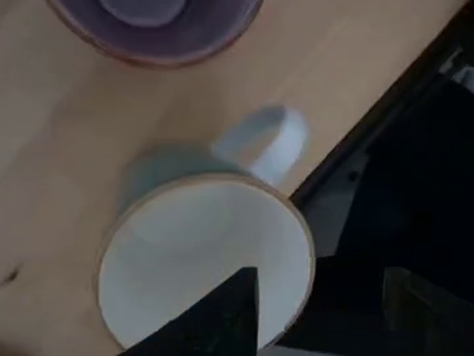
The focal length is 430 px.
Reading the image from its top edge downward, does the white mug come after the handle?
Yes

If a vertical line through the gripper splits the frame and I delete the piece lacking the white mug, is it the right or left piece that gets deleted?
Right

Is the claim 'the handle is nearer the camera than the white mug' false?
Yes

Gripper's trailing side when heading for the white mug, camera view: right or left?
Right

